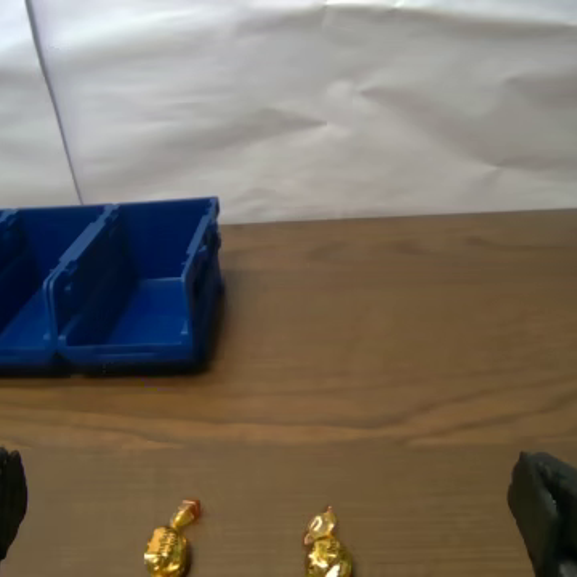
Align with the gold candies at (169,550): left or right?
left
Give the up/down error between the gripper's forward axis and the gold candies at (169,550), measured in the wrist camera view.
down: 15.9 cm
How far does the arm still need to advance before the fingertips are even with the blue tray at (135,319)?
31.0 cm
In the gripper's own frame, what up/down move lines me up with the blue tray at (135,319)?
down: 16.0 cm
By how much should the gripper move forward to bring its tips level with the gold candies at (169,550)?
9.2 cm
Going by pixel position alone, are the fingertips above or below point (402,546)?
above
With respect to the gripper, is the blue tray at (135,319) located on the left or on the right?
left
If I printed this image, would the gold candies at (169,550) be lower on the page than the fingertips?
yes
